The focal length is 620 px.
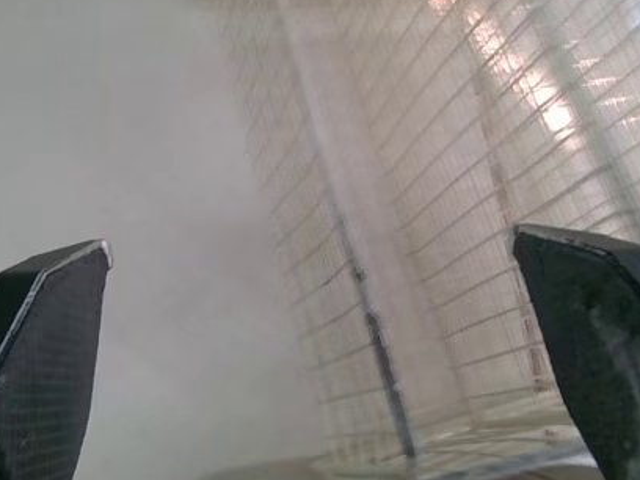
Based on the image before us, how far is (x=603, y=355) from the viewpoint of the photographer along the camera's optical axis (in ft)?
0.262

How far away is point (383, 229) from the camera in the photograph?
311 millimetres

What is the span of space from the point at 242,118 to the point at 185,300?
99 millimetres

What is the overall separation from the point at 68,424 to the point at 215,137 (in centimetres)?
23.3

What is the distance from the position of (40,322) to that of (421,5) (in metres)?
0.344

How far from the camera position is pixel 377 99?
0.337 metres

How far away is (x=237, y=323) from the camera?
0.890 ft

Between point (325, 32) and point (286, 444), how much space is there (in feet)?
0.727

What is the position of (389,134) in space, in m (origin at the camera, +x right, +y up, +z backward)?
(0.036, 0.057, -0.332)

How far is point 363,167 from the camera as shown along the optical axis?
0.320 m

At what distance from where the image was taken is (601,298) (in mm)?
79

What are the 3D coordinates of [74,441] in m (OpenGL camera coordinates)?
(-0.034, -0.028, -0.081)

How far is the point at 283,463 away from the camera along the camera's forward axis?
0.842 feet

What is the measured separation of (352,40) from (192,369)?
0.205 meters

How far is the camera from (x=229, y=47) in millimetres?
318

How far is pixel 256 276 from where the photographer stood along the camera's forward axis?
0.924 feet

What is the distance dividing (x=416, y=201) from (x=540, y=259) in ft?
0.740

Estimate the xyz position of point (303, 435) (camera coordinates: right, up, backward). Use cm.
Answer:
(-0.8, -8.4, -26.3)
